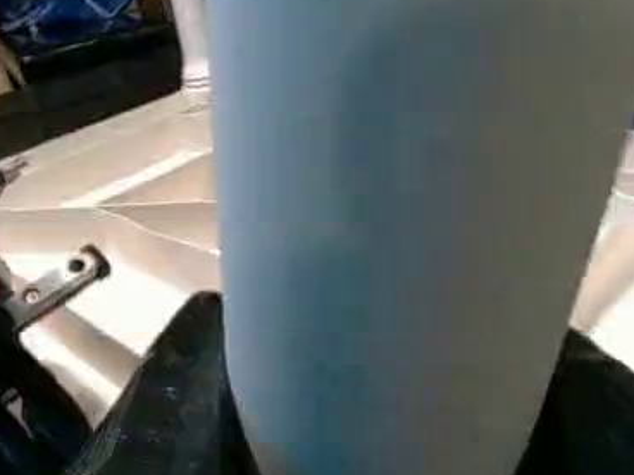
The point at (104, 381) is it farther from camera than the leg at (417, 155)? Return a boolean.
True
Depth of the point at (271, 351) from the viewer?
0.062 metres.
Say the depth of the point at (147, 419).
0.063 metres.
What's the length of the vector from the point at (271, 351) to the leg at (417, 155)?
0.024 metres.
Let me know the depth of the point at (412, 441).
0.062 metres.
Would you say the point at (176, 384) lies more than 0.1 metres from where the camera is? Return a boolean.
False
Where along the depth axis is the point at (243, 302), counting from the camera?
0.063 metres.
